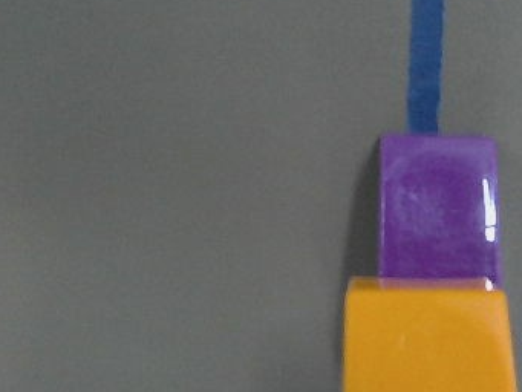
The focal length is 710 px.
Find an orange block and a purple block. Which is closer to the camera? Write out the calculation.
Orange block: at (429, 382), depth ≈ 13.9 cm
Purple block: at (440, 218), depth ≈ 18.4 cm
Compare the depths: 13.9 < 18.4
Closer to the camera: orange block
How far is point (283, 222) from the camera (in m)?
0.215
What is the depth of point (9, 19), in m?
0.216
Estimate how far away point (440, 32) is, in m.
0.212
